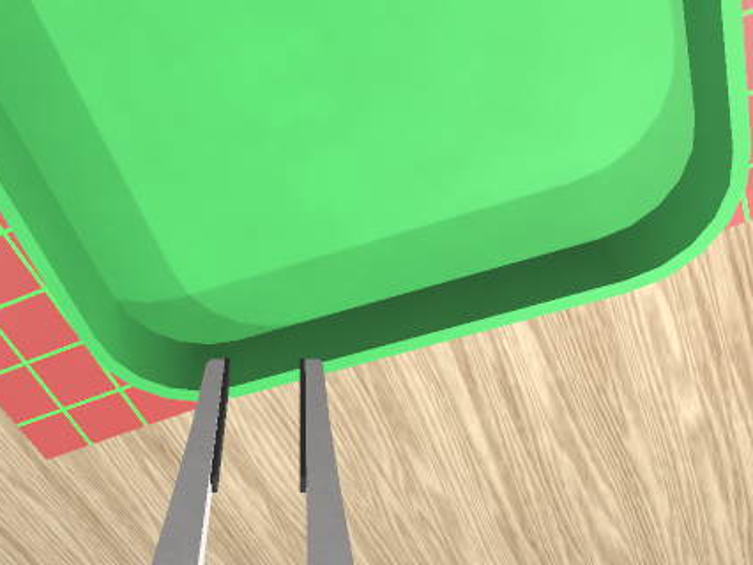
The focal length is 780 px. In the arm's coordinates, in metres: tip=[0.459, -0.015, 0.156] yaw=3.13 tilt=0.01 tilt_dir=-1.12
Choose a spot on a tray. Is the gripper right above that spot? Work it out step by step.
Tray: pixel (324, 103)
Where the gripper would land: (282, 88)
Gap right in the picture ≈ 0.018 m
Gap up in the picture ≈ -0.006 m
Picture right, in the arm's axes = (cos(yaw), sin(yaw)) = (cos(3.13), sin(3.13)) = (-1.000, 0.012)
Picture up, in the arm's axes = (-sin(yaw), cos(yaw)) = (-0.012, -1.000)
Move = gap right × picture right + gap up × picture up = 0.018 × (-1.000, 0.012) + (-0.006) × (-0.012, -1.000) = (-0.018, 0.006) m
Target = tip + move = (0.459, -0.015) + (-0.018, 0.006) = (0.441, -0.009) m
Distance to move = √((-0.018)² + 0.006²) = 0.019 m
Lined up (within 0.02 m)? 0.019 < 0.02, so yes
